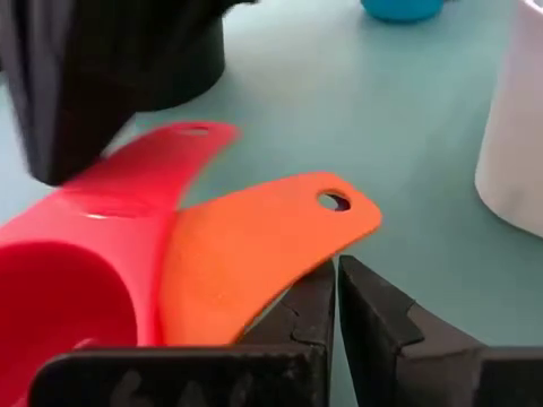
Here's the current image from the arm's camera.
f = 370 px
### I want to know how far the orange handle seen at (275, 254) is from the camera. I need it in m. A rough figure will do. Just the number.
0.09

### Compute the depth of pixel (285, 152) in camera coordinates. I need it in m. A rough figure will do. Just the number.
0.19

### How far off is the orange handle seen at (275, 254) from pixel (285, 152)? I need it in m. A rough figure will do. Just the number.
0.11

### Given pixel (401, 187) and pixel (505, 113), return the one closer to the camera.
pixel (505, 113)

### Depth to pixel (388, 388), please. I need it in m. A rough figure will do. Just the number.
0.06

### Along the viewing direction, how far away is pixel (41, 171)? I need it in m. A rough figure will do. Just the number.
0.10

